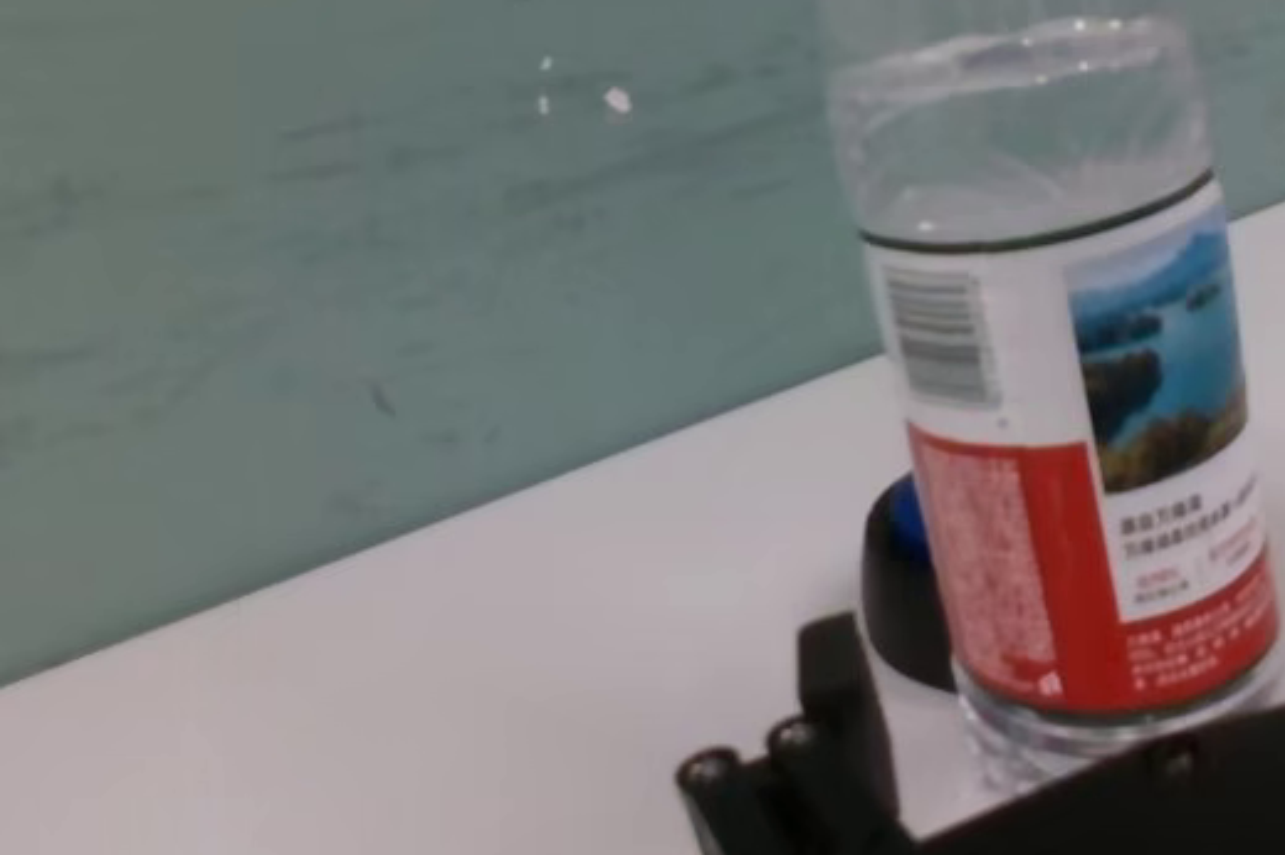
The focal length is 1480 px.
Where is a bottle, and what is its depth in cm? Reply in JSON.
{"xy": [1019, 117], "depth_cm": 23.8}
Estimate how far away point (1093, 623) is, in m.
0.261
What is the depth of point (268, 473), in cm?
49.7
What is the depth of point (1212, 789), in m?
0.142
